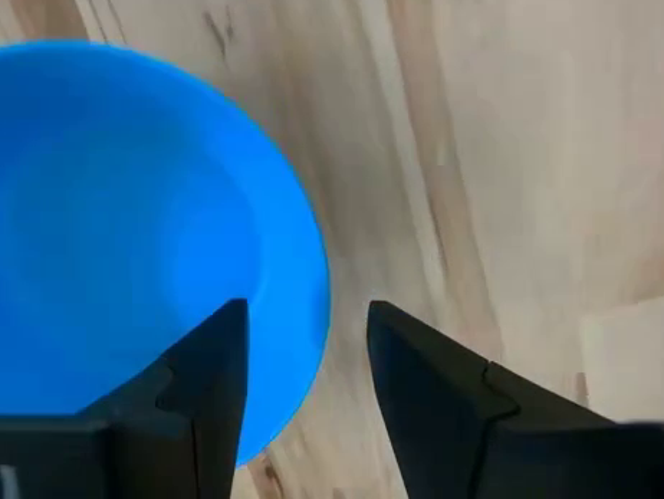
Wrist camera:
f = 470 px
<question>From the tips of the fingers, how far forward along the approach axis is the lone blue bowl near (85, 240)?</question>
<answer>6.0 centimeters</answer>
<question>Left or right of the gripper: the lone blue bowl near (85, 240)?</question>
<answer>left</answer>
